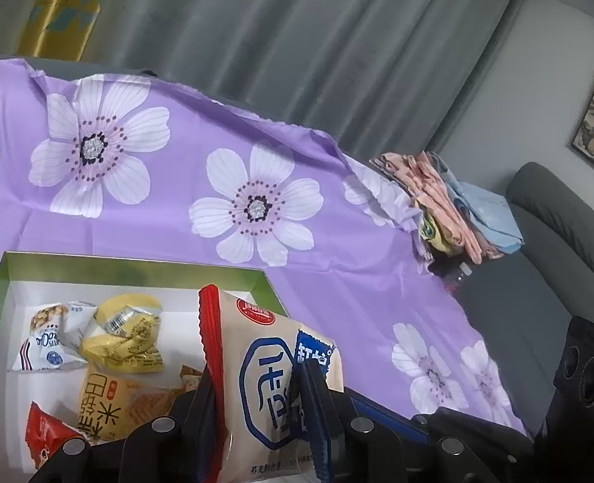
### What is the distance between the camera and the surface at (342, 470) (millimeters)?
59 mm

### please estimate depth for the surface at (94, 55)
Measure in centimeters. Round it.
60 cm

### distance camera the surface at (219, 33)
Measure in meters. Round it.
0.72 m

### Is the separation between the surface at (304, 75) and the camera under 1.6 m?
yes

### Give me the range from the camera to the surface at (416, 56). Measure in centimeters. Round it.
105 cm

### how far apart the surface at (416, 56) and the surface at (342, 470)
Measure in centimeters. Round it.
140 cm

